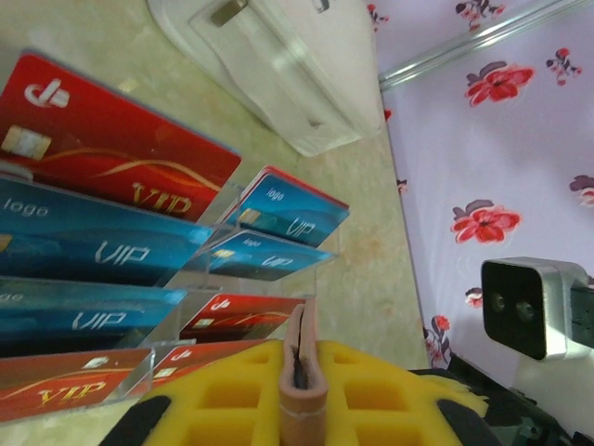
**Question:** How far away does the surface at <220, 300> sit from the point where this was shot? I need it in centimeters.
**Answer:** 19.3

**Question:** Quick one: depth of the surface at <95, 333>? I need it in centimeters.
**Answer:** 16.0

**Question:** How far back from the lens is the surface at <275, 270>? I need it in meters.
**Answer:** 0.241

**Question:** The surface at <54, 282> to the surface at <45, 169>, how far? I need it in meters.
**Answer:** 0.039

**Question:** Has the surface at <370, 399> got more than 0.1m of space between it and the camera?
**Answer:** no

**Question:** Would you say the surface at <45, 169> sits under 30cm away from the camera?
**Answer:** yes

